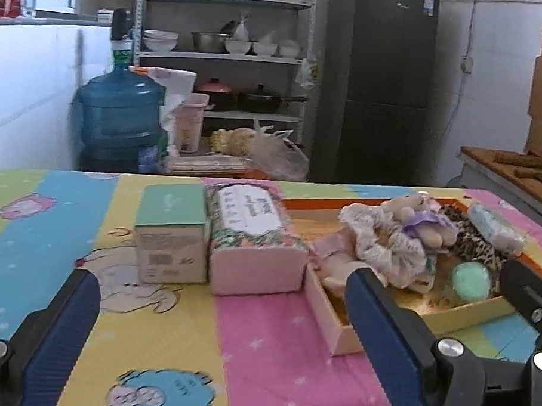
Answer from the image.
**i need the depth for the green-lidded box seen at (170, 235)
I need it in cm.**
31.5

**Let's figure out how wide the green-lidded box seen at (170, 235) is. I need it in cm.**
6.5

